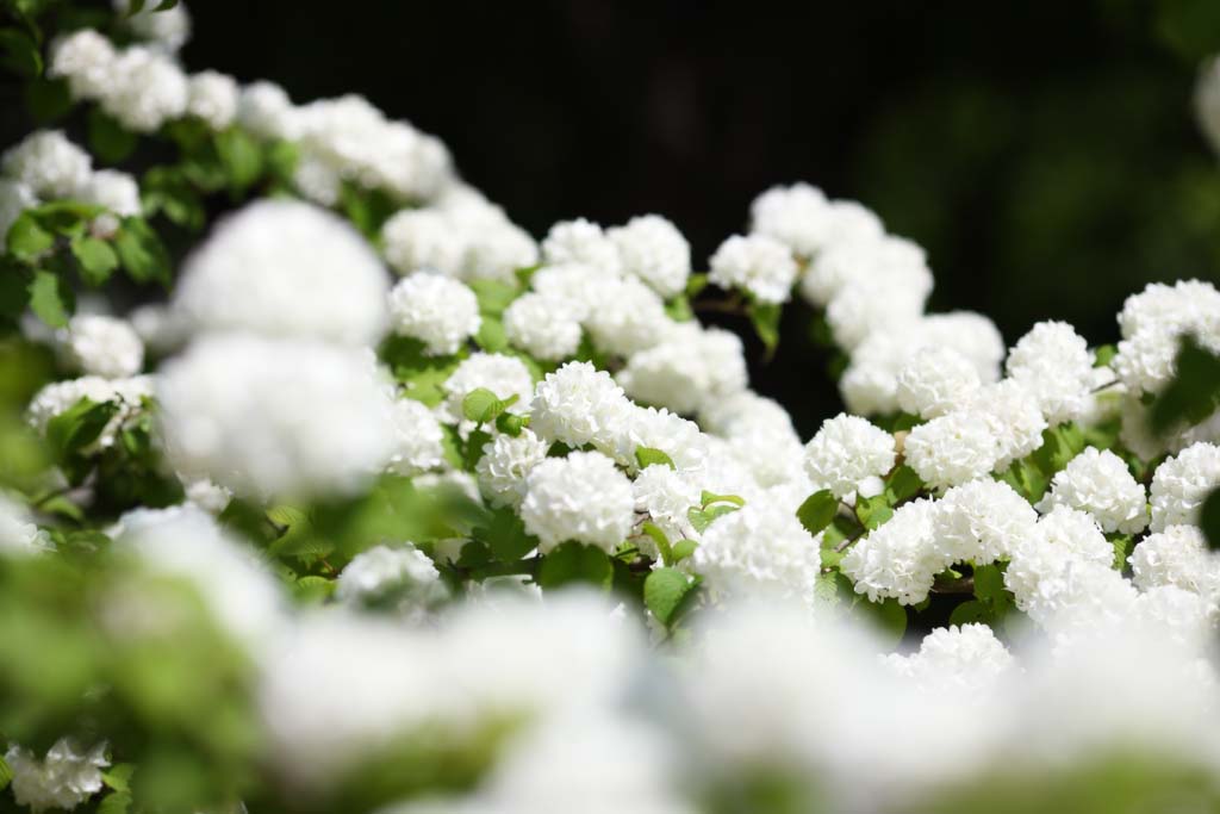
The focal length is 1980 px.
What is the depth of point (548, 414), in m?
0.97
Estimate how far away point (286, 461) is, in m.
0.65
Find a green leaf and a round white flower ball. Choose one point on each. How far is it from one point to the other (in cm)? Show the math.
Green leaf: at (574, 566), depth: about 89.4 cm
Round white flower ball: at (275, 415), depth: about 64.6 cm
Difference across the image: about 11.6 cm
Depth difference = 89.4 - 64.6 = 24.8 cm
Straight-line distance = sqrt(difference across the image^2 + depth difference^2) = sqrt(11.6^2 + 24.8^2) = 27.4 cm
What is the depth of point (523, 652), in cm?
61.8
